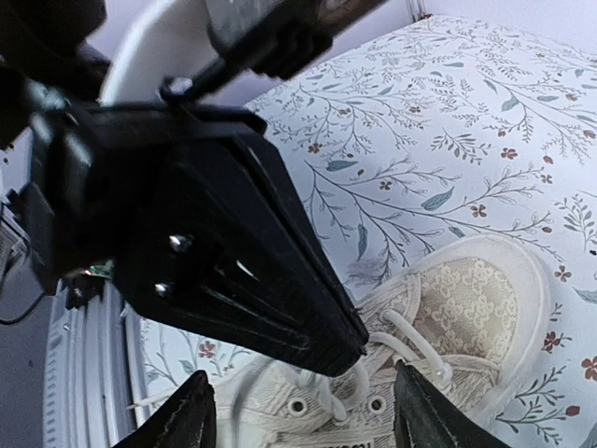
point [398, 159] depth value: 29.3 cm
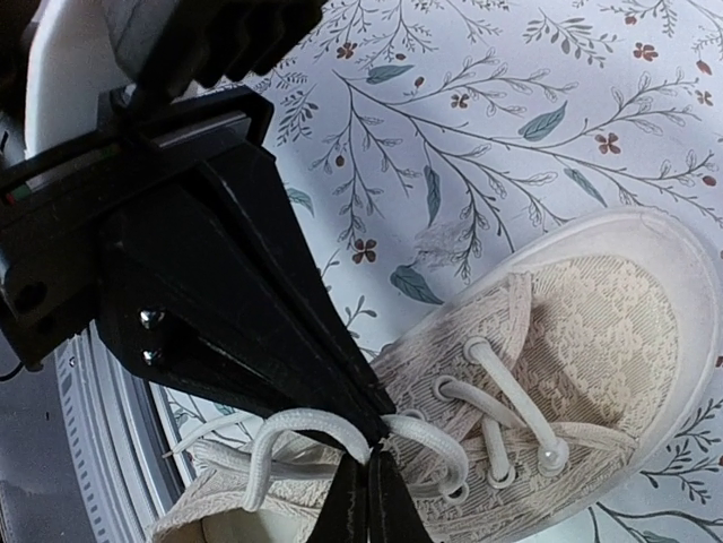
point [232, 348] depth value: 7.8 cm
